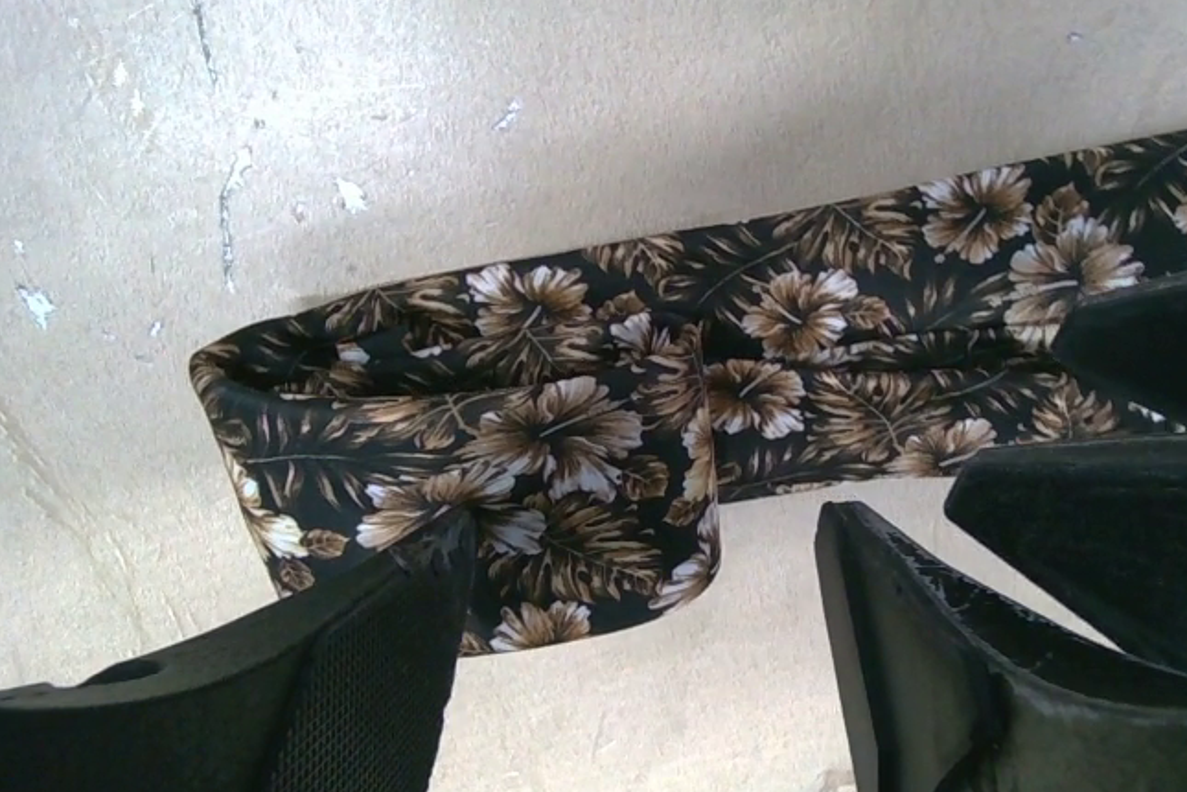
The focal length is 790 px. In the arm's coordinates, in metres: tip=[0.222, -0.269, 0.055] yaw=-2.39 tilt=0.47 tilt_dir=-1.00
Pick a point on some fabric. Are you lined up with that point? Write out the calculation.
Fabric: at (597, 389)
Where the gripper would land: (662, 515)
Gap right in the image ≈ -0.011 m
Gap up in the image ≈ 0.024 m
Image right, in the arm's axes = (cos(yaw), sin(yaw)) = (cos(-2.39), sin(-2.39)) = (-0.731, -0.683)
Image up, in the arm's axes = (-sin(yaw), cos(yaw)) = (0.683, -0.731)
Move = gap right * image right + gap up * image up = -0.011 * (-0.731, -0.683) + 0.024 * (0.683, -0.731) = (0.024, -0.010) m
Goal = tip + move = (0.222, -0.269) + (0.024, -0.010) = (0.246, -0.279) m
Distance to move = sqrt(0.024^2 + (-0.010)^2) = 0.026 m
Lined up (within 0.02 m)? 0.026 >= 0.02, so no
